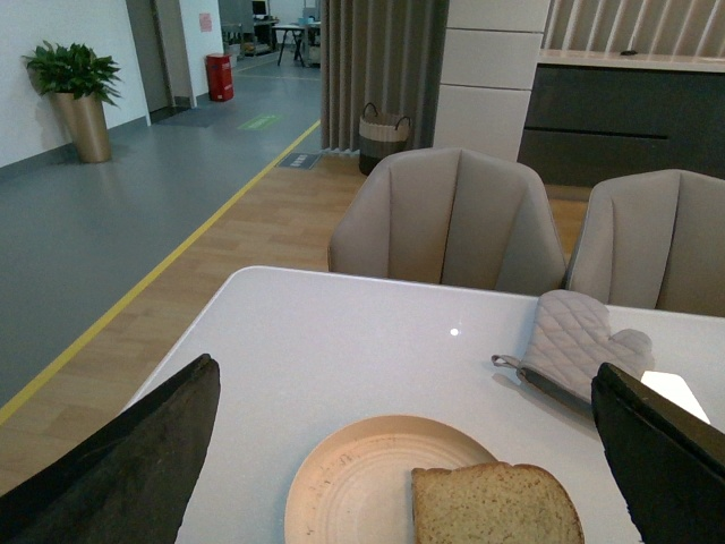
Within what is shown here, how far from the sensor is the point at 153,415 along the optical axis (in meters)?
0.077

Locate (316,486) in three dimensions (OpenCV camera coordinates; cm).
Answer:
(-4.4, 20.4, 44.1)

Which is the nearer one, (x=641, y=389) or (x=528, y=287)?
(x=641, y=389)

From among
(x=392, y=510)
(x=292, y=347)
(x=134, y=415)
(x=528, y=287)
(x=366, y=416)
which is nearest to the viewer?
(x=134, y=415)

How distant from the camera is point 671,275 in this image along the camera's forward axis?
809mm

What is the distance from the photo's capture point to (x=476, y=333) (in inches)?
27.01

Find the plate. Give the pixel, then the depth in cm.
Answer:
(341, 477), 45.5 cm

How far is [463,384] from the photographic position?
1.921 feet

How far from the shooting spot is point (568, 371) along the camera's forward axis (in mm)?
557

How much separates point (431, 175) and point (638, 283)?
42.9 centimetres

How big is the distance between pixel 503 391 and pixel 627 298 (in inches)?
16.49

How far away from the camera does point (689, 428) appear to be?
0.077 meters

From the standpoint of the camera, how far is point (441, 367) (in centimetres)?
61.3

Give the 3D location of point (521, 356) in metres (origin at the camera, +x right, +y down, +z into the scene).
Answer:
(0.225, 0.110, 0.636)

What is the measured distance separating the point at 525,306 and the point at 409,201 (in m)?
0.282

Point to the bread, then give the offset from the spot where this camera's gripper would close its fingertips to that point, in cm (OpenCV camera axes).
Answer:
(497, 503), offset (11.2, 17.9, 29.8)

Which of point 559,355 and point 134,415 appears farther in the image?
point 559,355

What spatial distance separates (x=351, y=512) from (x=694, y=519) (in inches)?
15.97

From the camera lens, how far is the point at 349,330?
0.693 metres
